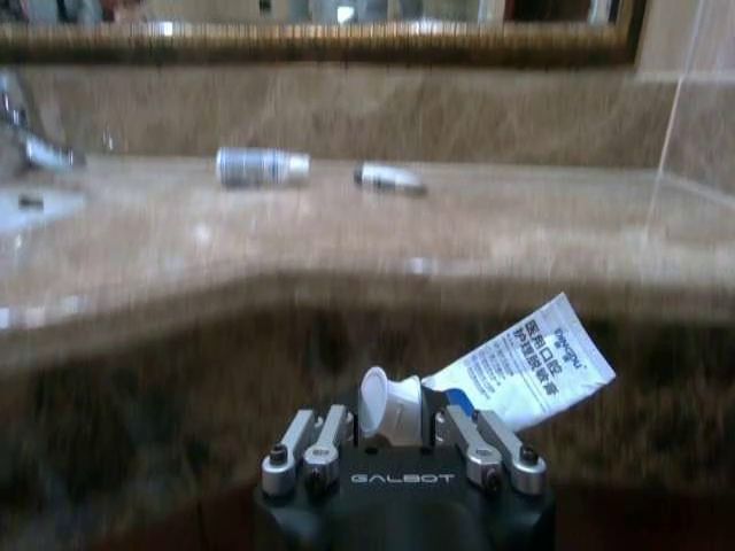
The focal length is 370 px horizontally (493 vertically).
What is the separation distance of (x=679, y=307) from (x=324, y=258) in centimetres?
29.1

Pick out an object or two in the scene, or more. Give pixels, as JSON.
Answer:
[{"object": "short white toothpaste tube", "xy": [505, 371]}]

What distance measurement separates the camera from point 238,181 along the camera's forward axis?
558 mm

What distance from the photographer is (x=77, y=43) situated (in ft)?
2.165

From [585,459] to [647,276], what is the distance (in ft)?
0.446

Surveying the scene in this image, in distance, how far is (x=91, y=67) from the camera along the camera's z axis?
679 mm

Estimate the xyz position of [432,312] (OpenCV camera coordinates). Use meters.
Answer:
(0.050, 0.018, 0.306)

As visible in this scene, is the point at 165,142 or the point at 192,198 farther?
the point at 165,142

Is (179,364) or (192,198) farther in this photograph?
(192,198)

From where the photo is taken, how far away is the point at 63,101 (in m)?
0.699

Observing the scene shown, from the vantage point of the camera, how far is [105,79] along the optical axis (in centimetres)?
68.4

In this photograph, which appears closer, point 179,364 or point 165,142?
point 179,364

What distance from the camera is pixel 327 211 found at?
0.461 metres

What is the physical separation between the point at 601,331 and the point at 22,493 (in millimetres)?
515

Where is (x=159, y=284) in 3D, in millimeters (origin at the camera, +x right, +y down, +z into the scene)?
(-181, 0, 319)

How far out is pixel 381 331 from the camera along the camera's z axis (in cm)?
31.2

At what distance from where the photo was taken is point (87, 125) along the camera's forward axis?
27.91 inches

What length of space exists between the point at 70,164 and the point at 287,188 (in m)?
0.428
